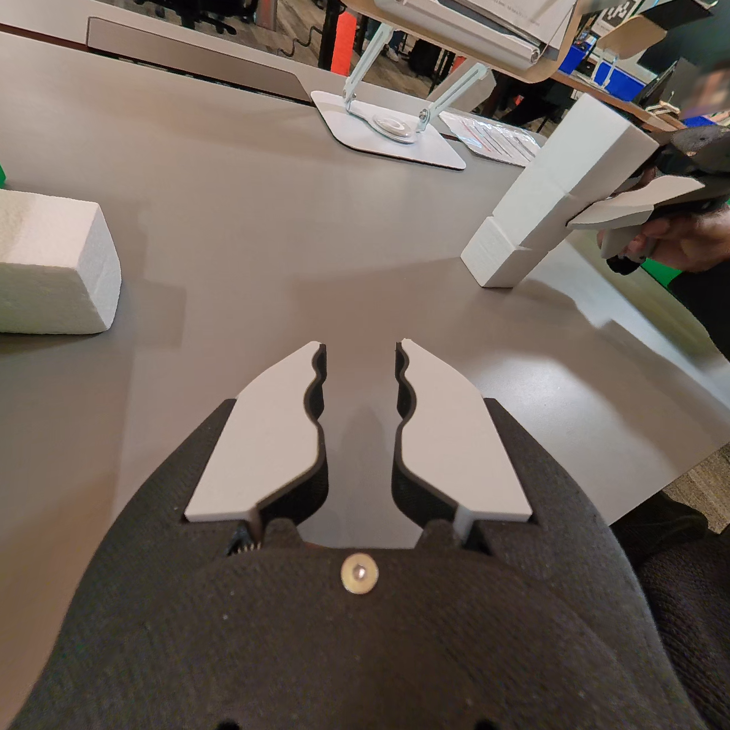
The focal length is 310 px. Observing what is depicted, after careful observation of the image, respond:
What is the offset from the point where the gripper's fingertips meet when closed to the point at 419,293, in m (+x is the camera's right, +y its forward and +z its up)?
(0.051, 0.134, 0.055)

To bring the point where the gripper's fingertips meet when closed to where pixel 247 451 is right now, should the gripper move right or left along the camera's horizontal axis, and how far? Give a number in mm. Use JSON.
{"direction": "left", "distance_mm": 28}

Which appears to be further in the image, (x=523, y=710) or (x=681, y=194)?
(x=681, y=194)

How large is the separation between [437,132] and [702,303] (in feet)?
1.525

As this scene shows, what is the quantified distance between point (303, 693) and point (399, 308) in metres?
0.240

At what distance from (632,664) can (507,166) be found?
27.92 inches

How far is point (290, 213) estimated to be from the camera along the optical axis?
0.283 meters

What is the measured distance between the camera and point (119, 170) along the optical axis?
24.4 cm

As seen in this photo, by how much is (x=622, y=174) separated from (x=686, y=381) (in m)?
0.249

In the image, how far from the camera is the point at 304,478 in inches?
2.73

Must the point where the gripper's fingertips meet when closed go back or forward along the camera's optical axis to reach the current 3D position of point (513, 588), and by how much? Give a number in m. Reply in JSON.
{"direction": "back", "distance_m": 0.096}

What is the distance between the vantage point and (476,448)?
0.077 meters

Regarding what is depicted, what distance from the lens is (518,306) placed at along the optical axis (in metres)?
0.319

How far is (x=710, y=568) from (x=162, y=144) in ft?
1.830

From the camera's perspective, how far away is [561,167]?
238 mm

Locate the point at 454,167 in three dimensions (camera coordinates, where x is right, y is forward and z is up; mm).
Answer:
(138, 470, 304)

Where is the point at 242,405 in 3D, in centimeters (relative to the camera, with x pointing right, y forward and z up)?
(-3.6, 9.0, -1.2)

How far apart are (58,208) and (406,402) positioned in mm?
186

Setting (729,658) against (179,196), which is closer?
(729,658)

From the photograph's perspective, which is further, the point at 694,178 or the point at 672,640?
the point at 694,178

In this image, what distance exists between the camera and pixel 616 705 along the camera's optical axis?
38 millimetres

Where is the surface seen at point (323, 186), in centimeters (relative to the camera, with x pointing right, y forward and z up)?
(-4.4, 32.8, 19.1)

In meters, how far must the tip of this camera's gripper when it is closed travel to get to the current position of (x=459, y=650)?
0.114

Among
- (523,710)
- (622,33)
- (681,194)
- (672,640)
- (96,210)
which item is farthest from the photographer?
(622,33)

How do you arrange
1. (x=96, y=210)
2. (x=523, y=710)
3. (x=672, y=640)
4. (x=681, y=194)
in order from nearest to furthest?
(x=523, y=710)
(x=96, y=210)
(x=672, y=640)
(x=681, y=194)

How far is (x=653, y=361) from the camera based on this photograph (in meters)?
0.340

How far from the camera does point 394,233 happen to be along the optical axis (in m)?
0.321
